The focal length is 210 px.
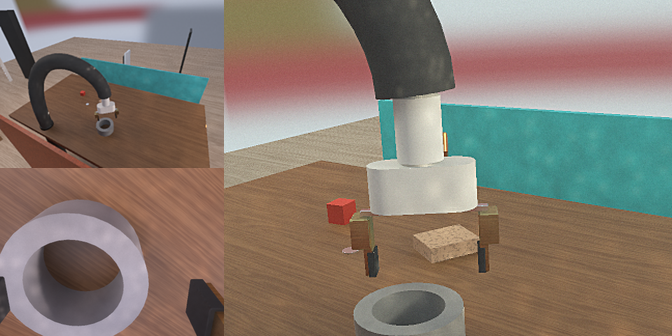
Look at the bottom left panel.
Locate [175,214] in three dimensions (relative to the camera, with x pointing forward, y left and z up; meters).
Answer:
(0.184, -0.056, 0.033)

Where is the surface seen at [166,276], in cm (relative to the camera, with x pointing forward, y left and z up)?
(21.0, -5.5, -2.4)

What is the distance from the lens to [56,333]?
180 millimetres

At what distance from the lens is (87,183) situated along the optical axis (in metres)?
0.174

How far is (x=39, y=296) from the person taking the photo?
0.181m

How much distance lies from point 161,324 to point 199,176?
15.7 centimetres

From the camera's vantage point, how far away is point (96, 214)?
0.145 meters

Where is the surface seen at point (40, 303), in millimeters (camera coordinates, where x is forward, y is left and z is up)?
(178, 59, -43)

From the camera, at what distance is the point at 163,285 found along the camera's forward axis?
0.215 metres

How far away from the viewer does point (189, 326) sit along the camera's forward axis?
0.236 m

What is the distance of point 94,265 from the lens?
8.14 inches

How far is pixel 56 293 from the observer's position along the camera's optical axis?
0.201m

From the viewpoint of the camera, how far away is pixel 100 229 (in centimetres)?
14.1
